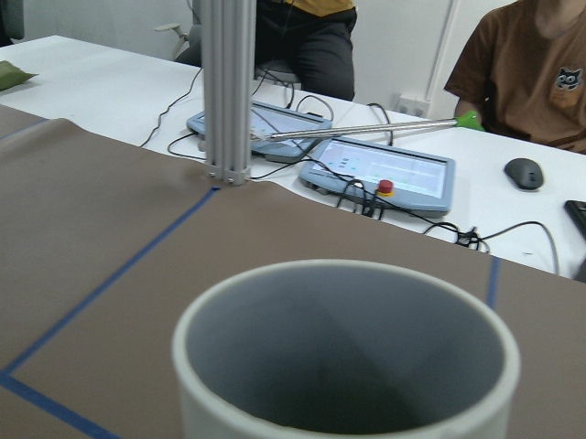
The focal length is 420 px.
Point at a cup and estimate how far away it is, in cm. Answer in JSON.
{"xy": [320, 347], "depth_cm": 14.6}
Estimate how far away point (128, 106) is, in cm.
111.9
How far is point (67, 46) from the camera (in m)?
1.50
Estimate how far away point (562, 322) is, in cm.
47.5
